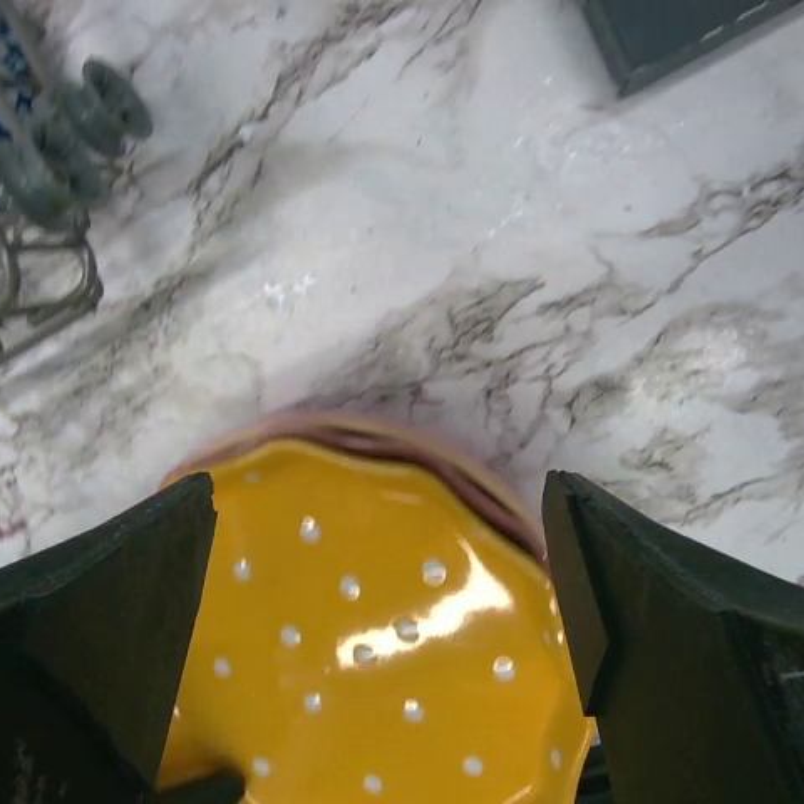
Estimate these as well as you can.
### At what distance from the camera does the orange plate at (377, 657) appear (centimeters)? Number only.
26.2

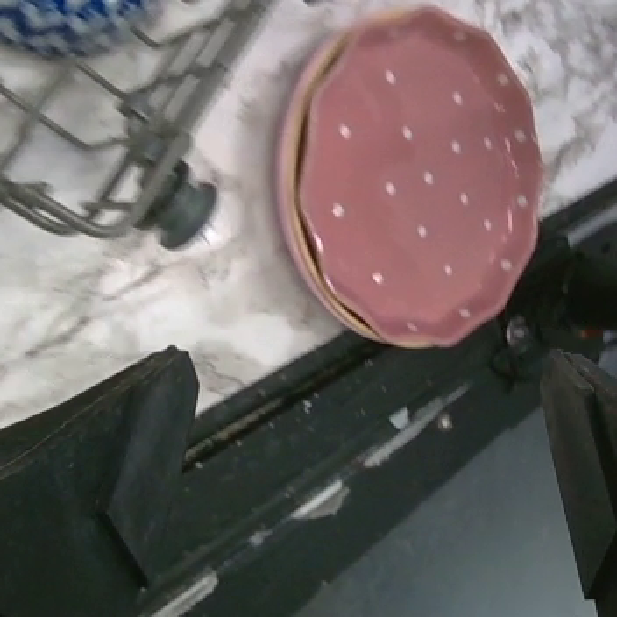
### At what distance from the camera does the pink plate at (421, 172) appear (centimeters)? Number only.
41.7

